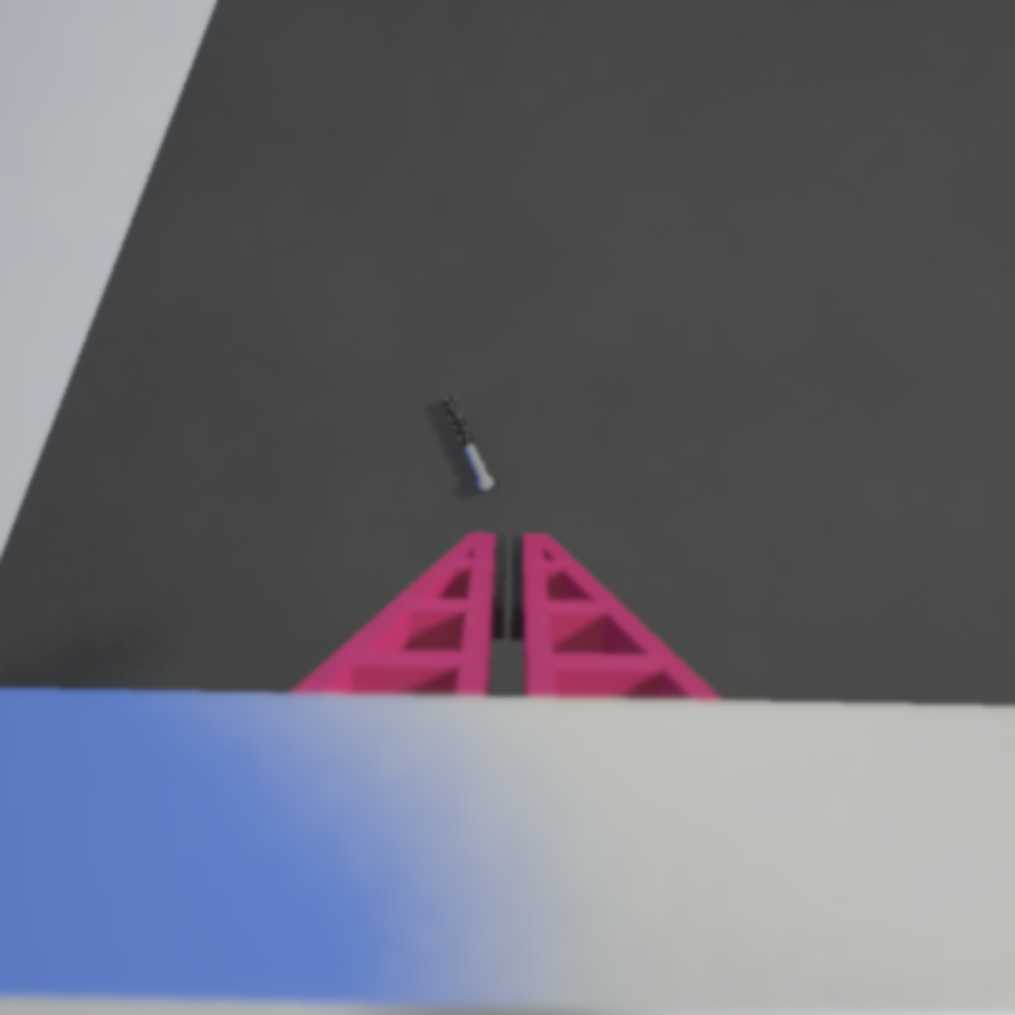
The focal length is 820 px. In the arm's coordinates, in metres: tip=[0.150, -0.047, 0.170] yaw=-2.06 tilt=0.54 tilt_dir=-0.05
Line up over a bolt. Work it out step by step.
Bolt: at (469, 447)
Going straight down, the gripper lands at: (583, 548)
Offset right in the picture ≈ -0.033 m
Offset up in the picture ≈ 0.029 m
Picture right, in the arm's axes = (cos(yaw), sin(yaw)) = (cos(-2.06), sin(-2.06)) = (-0.470, -0.883)
Picture up, in the arm's axes = (-sin(yaw), cos(yaw)) = (0.883, -0.470)
Move = offset right × picture right + offset up × picture up = -0.033 × (-0.470, -0.883) + 0.029 × (0.883, -0.470) = (0.041, 0.016) m
Goal = tip + move = (0.150, -0.047) + (0.041, 0.016) = (0.191, -0.031) m
Length of the move = √(0.041² + 0.016²) = 0.044 m
Lined up already (within 0.02 m)? 0.044 ≥ 0.02, so no
